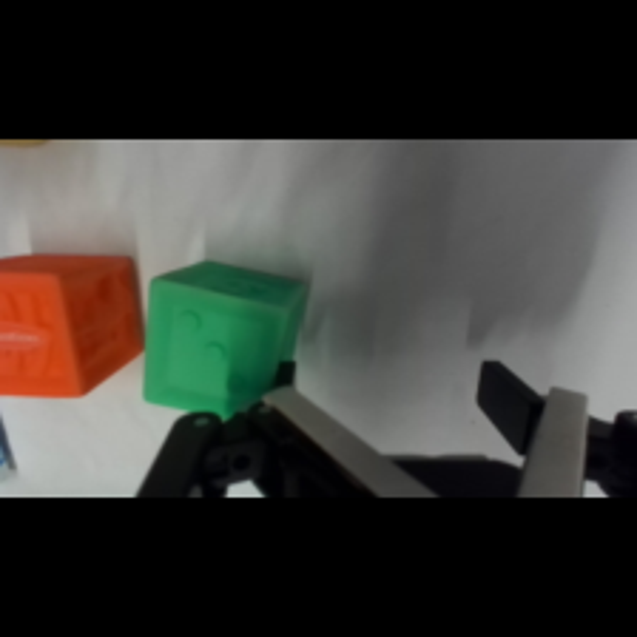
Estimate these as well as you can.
For this image, determine the depth of the red block seen at (63,322).
1) 225 mm 2) 83 mm 3) 137 mm
3
What's the camera's distance to the spot at pixel (24,439)?
1) 213 mm 2) 418 mm 3) 109 mm 4) 820 mm
1
Of the green block seen at (220,342) and the spot at pixel (615,177), which one is farther from the camera?
1) the green block seen at (220,342) 2) the spot at pixel (615,177)
2
Which sits in front relative to the camera, the spot at pixel (217,447) or the spot at pixel (399,285)?
1) the spot at pixel (399,285) 2) the spot at pixel (217,447)
2
What is the distance between the spot at pixel (24,439) and the green block seen at (220,342), measured point to point?
1) 179 mm 2) 372 mm
1
Find the real distance, not the image one, between the red block seen at (63,322) and the spot at pixel (615,177).
1) 156 mm 2) 249 mm
2
